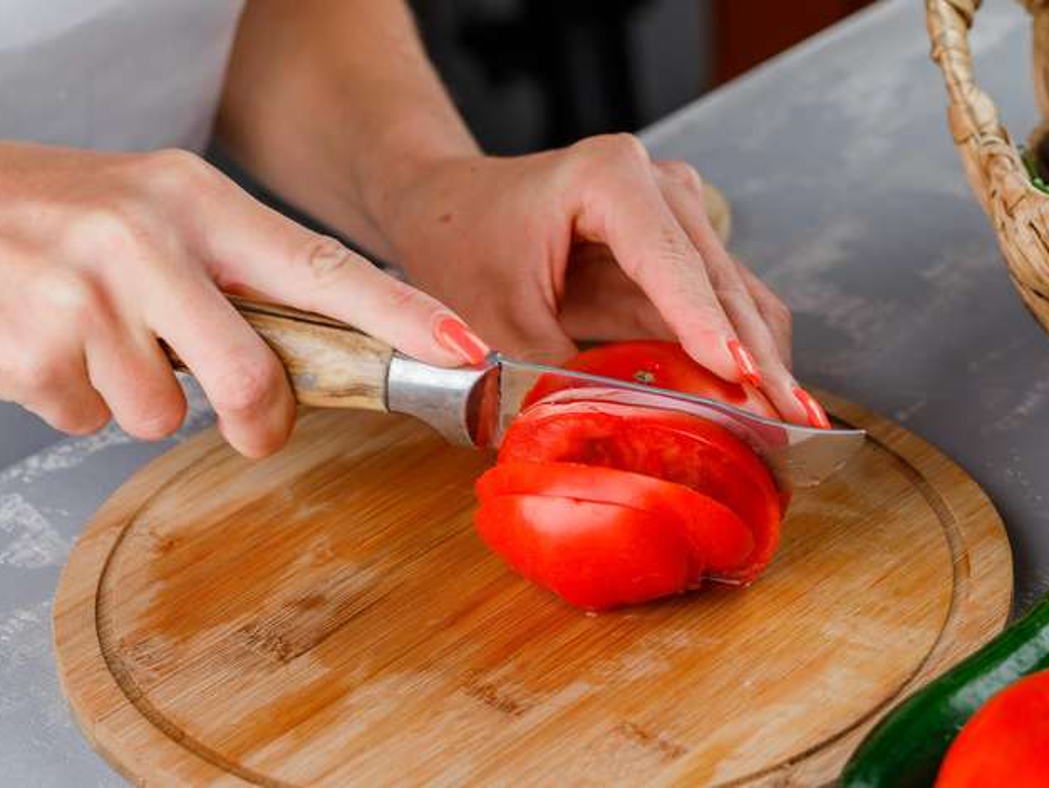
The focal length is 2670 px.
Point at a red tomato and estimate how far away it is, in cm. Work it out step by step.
Location: (629, 487)
Edge pixels: (478, 493), (773, 483)
Size in pixels = √((773 − 478)² + (493 − 483)²) = 295 px
Real size ≈ 7.4 cm
Distance = focal length × real size / size in pixels = 2670 × 7.4 / 295 = 67.0 cm
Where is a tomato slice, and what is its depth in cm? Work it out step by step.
Location: (659, 460)
Edge pixels: (525, 413), (780, 503)
Size in pixels = √((780 − 525)² + (503 − 413)²) = 270 px
Real size ≈ 6.8 cm
Distance = focal length × real size / size in pixels = 2670 × 6.8 / 270 = 67.2 cm
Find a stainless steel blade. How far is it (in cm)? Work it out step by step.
Location: (759, 433)
Edge pixels: (501, 379), (853, 453)
Size in pixels = √((853 − 501)² + (453 − 379)²) = 360 px
Real size ≈ 9.1 cm
Distance = focal length × real size / size in pixels = 2670 × 9.1 / 360 = 67.5 cm
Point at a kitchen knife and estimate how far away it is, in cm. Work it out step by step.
Location: (506, 389)
Edge pixels: (170, 354), (853, 450)
Size in pixels = √((853 − 170)² + (450 − 354)²) = 690 px
Real size ≈ 17.4 cm
Distance = focal length × real size / size in pixels = 2670 × 17.4 / 690 = 67.3 cm
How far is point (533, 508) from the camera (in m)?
0.662
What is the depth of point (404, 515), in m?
0.725
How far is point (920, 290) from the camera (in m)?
0.840
